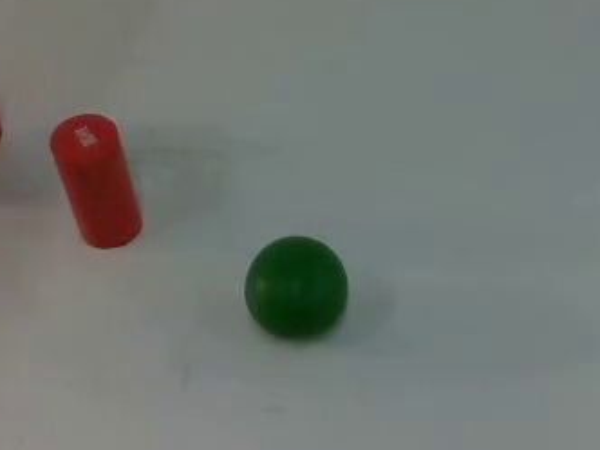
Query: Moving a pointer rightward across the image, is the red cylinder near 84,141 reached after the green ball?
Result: No
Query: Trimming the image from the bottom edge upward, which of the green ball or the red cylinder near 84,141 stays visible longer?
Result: The red cylinder
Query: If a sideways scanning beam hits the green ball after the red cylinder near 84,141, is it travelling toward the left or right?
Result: Right
